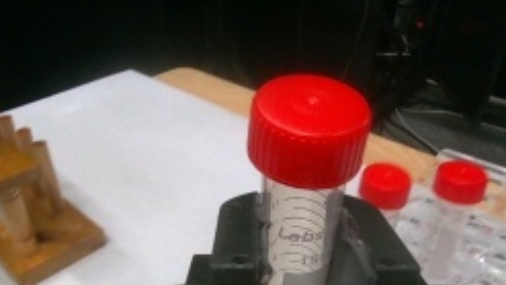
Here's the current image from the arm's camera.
Relative to the camera, the red cap at <310, 117> sits at a depth of 0.063 m.
Width-wise, the red cap at <310, 117> comes in at 0.017 m.
